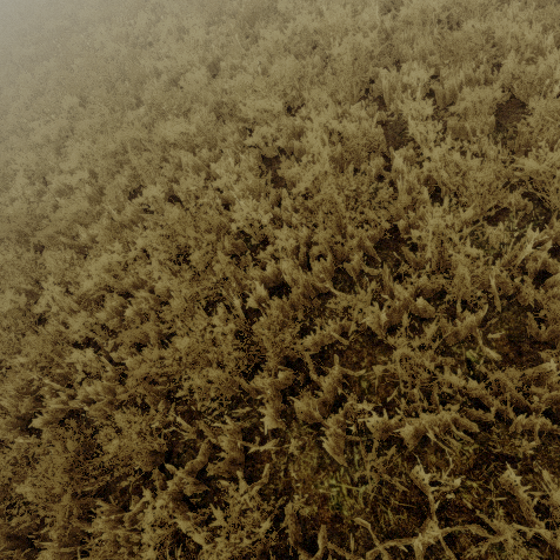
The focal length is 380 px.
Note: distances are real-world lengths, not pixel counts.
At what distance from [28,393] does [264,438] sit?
290 cm

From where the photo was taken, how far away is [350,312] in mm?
3250

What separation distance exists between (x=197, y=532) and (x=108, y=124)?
260 inches

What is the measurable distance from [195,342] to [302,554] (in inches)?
64.8

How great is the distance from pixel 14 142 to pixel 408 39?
29.0ft

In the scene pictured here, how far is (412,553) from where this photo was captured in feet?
8.36

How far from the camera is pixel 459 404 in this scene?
2613mm

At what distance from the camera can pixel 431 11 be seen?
5.10 m

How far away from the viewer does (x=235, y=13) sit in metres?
7.98

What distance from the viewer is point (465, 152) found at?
407 cm

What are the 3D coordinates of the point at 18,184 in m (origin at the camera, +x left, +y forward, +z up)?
(4.89, 6.59, 1.79)

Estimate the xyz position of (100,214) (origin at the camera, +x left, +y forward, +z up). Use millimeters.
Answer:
(2910, 5831, 1058)

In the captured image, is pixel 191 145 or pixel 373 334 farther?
pixel 191 145

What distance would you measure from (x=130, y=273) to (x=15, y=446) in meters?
2.09

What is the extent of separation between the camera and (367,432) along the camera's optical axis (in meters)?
2.99

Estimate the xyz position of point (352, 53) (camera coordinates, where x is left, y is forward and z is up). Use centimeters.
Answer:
(-95, 494, 302)

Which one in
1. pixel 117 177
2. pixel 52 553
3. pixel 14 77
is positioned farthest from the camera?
pixel 14 77

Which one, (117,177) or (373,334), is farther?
(117,177)

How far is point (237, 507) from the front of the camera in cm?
269

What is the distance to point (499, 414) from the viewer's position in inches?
109

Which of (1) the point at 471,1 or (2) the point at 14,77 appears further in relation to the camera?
(2) the point at 14,77

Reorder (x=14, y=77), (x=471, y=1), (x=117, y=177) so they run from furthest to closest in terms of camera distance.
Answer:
(x=14, y=77)
(x=117, y=177)
(x=471, y=1)

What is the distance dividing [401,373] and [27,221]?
18.9ft
